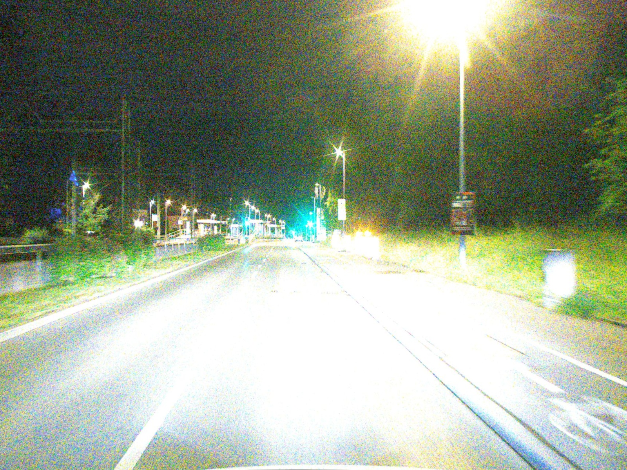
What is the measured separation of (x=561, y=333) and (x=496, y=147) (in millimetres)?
29725

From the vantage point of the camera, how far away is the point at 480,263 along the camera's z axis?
1827cm

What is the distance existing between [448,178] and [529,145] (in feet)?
43.1

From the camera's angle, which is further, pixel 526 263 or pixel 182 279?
pixel 182 279

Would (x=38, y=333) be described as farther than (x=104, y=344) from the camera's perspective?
Yes

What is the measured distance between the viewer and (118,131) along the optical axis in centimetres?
2444

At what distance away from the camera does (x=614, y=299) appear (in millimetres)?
10786

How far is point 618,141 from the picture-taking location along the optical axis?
53.3 feet

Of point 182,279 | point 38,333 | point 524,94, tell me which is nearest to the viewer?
point 38,333

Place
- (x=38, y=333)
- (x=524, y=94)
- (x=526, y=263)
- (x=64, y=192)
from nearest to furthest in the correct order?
1. (x=38, y=333)
2. (x=526, y=263)
3. (x=524, y=94)
4. (x=64, y=192)

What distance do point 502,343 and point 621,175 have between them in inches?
410

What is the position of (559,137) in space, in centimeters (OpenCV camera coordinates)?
(1220, -462, 3172)

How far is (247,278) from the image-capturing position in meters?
21.0

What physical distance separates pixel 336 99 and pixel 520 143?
39.0 metres

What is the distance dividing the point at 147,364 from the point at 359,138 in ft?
215

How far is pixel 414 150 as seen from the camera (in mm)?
47243

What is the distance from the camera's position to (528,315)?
11041mm

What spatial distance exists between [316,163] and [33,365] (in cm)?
6210

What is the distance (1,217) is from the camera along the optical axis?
4697 cm

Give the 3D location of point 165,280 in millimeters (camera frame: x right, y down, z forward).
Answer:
(-4621, 1345, 19651)

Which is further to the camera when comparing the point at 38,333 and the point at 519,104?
the point at 519,104

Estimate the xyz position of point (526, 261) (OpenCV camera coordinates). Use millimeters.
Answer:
(6021, 709, 18068)

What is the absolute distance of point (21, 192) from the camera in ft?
157
